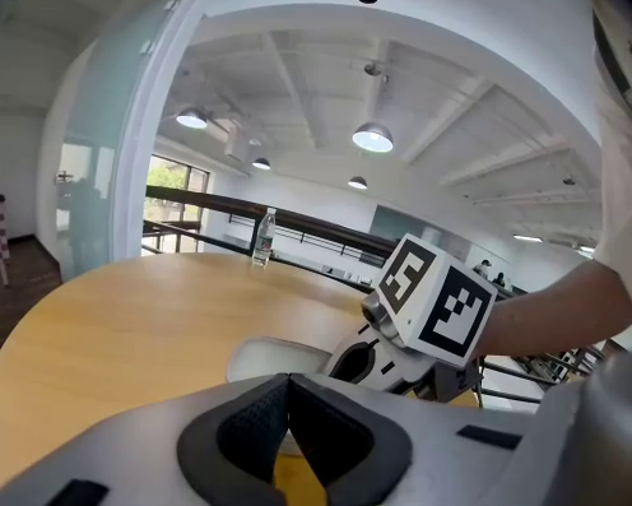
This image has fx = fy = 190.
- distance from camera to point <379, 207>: 5984 mm
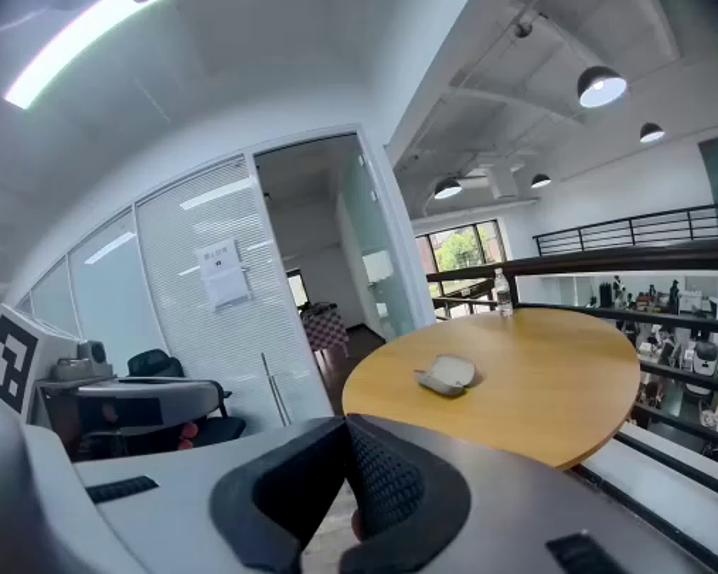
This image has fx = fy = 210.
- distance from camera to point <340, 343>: 3031 mm
